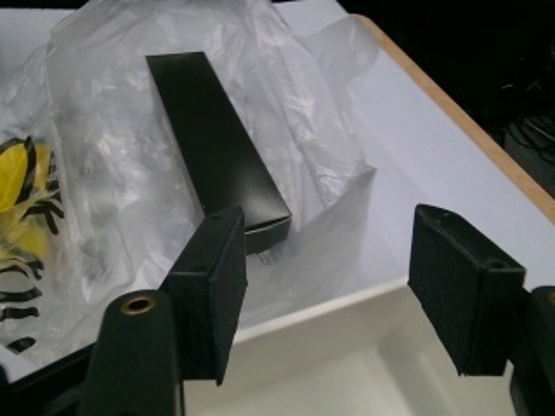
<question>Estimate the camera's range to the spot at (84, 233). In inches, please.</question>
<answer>9.5</answer>
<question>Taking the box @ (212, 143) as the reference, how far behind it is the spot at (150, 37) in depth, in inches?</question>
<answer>3.3</answer>
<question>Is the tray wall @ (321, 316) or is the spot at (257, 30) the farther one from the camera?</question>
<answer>spot at (257, 30)</answer>
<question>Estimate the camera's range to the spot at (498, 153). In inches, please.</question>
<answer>15.7</answer>
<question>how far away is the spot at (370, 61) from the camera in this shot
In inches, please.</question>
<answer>10.4</answer>
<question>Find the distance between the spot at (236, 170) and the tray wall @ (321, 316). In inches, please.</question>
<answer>4.2</answer>
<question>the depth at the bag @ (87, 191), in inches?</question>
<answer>10.3</answer>
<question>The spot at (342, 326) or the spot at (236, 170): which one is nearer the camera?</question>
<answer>spot at (342, 326)</answer>
